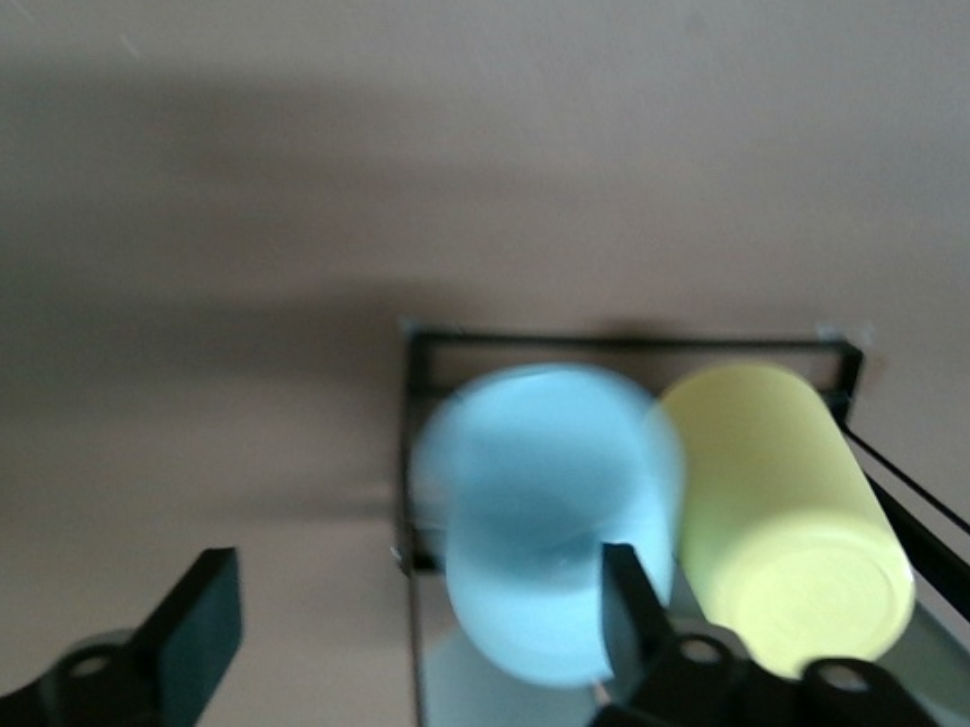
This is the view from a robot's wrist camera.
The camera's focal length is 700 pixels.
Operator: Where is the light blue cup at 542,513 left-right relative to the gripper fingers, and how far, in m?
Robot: right by 0.032 metres
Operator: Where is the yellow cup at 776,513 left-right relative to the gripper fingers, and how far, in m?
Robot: right by 0.100 metres
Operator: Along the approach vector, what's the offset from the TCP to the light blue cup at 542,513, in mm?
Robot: about 32 millimetres
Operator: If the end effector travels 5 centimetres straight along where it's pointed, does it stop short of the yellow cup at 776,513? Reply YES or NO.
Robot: NO
